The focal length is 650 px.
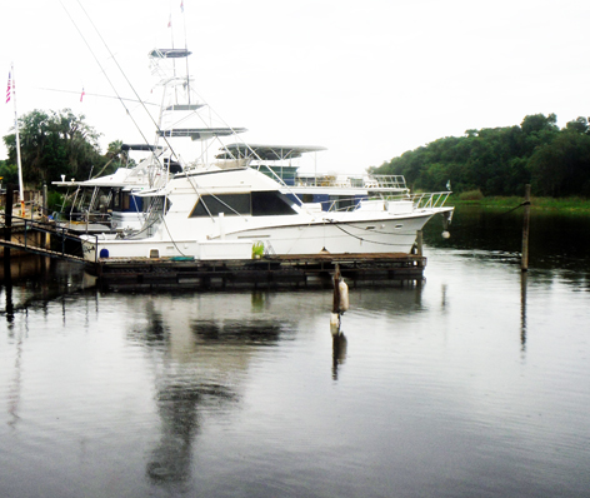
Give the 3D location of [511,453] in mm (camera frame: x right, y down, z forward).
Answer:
(2839, 2677, 8387)

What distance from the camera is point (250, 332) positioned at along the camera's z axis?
15.7m

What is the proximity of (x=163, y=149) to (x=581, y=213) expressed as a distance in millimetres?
58858

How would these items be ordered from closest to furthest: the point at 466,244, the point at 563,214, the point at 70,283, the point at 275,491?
the point at 275,491 < the point at 70,283 < the point at 466,244 < the point at 563,214

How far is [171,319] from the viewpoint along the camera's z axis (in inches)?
682

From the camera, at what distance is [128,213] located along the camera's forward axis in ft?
101

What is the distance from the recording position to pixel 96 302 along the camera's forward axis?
20047 millimetres

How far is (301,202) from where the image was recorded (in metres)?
27.6

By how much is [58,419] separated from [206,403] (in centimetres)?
218

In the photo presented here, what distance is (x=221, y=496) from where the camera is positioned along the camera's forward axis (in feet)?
24.1

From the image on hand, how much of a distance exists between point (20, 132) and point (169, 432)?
57.1 m

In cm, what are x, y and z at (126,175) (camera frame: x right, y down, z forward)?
(-850, -370, 3347)

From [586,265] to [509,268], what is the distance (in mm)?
3772

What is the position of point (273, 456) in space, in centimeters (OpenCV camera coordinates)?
(-28, 266, 837)

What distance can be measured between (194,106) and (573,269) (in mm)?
17727

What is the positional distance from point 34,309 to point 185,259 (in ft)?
18.6

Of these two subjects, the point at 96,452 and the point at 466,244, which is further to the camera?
the point at 466,244

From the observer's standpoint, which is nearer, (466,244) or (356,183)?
(356,183)

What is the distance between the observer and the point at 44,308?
62.7 ft

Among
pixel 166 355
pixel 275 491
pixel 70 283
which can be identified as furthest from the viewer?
pixel 70 283

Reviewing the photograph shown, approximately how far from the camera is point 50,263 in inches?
1154

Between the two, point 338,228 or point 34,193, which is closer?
point 338,228

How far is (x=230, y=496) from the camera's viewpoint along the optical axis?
7.32m
